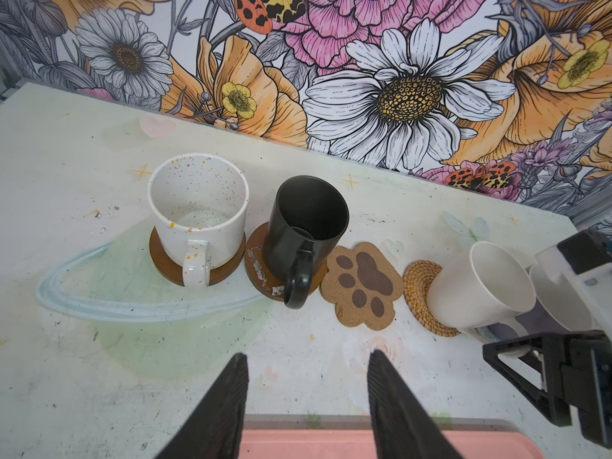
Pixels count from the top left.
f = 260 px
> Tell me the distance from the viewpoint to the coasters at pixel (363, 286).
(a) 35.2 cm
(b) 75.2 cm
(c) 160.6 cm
(a)
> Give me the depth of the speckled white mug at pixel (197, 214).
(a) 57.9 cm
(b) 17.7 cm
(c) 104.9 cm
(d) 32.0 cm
(d)
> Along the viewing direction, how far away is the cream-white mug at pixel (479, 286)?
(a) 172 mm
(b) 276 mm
(b)
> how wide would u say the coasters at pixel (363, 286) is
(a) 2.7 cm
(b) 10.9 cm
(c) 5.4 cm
(b)
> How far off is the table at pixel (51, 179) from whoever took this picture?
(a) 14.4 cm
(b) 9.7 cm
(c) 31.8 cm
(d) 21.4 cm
(c)
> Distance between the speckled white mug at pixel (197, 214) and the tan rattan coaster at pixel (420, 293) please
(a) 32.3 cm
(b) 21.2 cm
(a)
